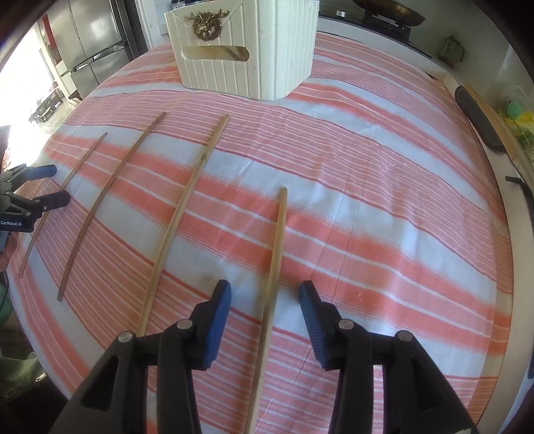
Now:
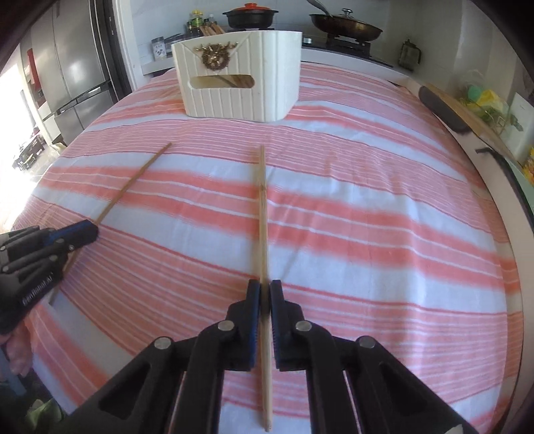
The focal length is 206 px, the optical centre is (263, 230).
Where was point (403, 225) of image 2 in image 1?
[389, 261]
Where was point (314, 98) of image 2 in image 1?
[329, 77]
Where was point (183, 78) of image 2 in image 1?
[176, 48]
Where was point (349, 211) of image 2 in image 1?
[326, 230]
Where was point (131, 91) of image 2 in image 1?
[146, 51]
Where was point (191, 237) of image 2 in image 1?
[149, 236]
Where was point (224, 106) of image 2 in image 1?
[218, 80]
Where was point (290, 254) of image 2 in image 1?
[240, 274]
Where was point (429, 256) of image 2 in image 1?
[410, 303]
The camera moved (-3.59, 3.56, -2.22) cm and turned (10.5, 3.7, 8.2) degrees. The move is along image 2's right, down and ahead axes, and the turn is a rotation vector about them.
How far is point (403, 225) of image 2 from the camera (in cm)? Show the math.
Match in image 1: (389, 261)
Lens distortion: too large to triangulate
Depth ~ 14.9 cm
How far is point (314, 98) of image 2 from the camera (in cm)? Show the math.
Match in image 1: (329, 77)
Lens distortion: too large to triangulate
Depth ~ 28.7 cm
